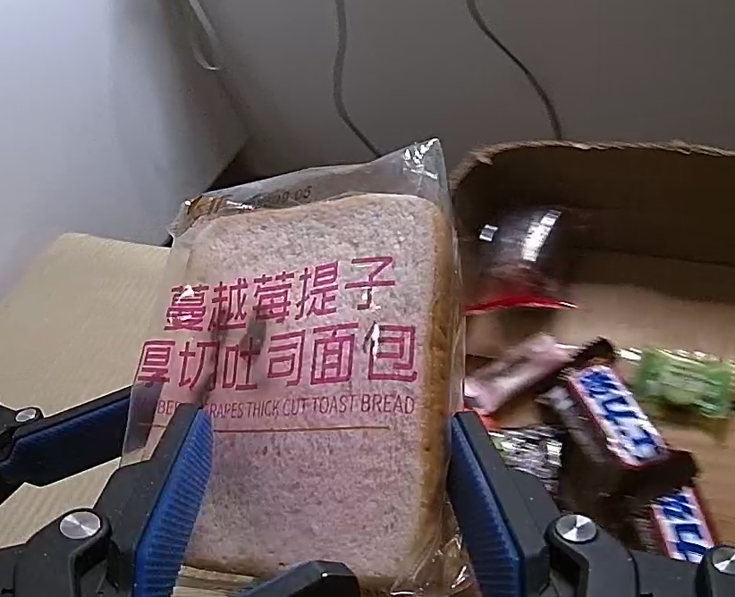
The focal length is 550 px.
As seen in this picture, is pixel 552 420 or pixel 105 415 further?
pixel 552 420

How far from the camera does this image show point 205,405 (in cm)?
12.4

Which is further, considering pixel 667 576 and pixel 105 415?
pixel 105 415

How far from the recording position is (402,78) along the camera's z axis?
0.543 meters

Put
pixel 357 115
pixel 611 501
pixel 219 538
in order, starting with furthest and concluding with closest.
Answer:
pixel 357 115 > pixel 611 501 > pixel 219 538

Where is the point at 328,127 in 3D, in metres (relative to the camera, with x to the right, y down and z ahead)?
(-0.045, -0.206, 0.642)

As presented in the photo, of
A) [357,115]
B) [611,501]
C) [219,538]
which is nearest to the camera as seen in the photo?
[219,538]

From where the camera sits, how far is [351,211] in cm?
13.1

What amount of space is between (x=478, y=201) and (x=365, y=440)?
187mm

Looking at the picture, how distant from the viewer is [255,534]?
0.106 metres

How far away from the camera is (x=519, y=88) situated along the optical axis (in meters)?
0.504

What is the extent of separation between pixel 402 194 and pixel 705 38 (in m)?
0.425

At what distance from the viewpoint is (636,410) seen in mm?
188

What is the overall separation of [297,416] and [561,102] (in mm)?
487

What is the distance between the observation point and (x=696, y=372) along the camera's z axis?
0.205 meters

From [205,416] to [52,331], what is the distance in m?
0.350

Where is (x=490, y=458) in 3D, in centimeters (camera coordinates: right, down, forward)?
(2.4, 3.0, 10.0)

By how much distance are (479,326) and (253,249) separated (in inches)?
6.18

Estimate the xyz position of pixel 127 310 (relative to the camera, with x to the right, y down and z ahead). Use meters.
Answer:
(-0.173, 0.009, 0.372)

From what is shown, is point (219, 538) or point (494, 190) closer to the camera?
point (219, 538)

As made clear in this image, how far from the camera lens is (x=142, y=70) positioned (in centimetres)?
57.0

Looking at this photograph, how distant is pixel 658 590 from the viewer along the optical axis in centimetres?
6.8

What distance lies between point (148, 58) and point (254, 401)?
23.50 inches
